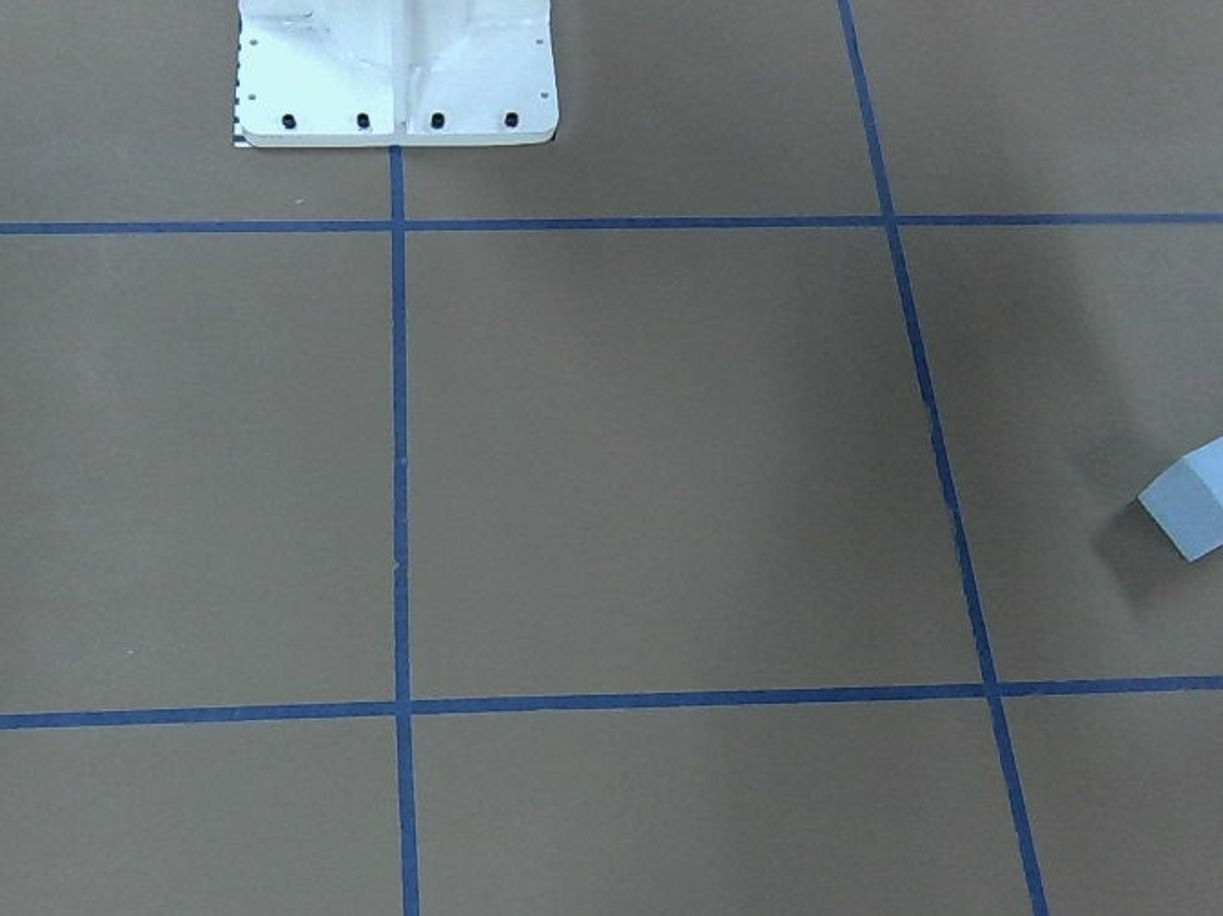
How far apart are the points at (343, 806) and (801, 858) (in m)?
0.30
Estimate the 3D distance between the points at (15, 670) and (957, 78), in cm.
90.3
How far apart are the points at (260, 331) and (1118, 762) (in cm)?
68.1
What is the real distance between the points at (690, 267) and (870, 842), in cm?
45.8
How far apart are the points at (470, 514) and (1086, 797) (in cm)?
45.3
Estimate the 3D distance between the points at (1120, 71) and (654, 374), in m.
0.54
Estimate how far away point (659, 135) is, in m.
1.05
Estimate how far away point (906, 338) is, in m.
0.97
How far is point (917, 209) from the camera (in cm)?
102.4
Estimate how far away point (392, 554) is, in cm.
87.7
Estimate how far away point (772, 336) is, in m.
0.97
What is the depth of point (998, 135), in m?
1.06
